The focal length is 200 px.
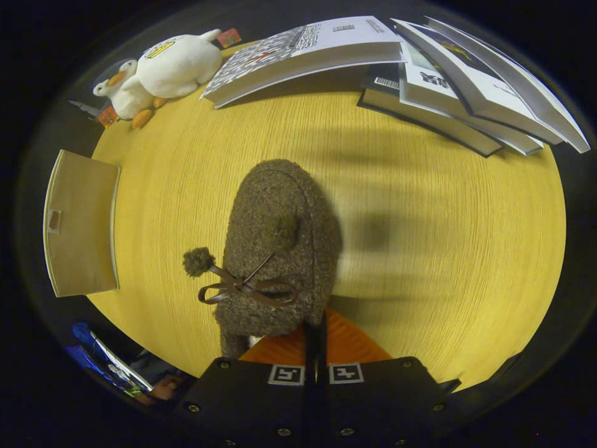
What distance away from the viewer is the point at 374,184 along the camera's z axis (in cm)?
17.8

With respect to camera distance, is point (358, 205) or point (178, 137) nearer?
point (358, 205)

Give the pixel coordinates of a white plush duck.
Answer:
(167,71)

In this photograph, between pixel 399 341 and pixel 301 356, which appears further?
pixel 399 341

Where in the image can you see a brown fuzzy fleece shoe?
[279,242]

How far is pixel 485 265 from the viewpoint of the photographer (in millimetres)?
143

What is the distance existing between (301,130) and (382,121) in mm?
89

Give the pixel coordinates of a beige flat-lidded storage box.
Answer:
(80,224)

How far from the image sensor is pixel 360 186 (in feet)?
0.592

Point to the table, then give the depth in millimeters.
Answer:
(441, 249), 158 millimeters

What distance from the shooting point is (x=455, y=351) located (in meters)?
0.135

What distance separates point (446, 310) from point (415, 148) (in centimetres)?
19.5

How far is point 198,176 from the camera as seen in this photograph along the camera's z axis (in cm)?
22.1

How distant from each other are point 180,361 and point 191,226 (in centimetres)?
25.8

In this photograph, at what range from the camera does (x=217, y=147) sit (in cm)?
22.0

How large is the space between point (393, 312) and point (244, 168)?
225mm

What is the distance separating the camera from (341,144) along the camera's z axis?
0.188m

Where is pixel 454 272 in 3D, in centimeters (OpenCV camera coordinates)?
(15.1, 5.3, 15.2)

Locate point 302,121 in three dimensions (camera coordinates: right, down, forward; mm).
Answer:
(2, -131, 200)

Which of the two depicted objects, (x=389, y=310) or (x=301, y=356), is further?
(x=389, y=310)

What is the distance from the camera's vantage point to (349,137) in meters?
0.187
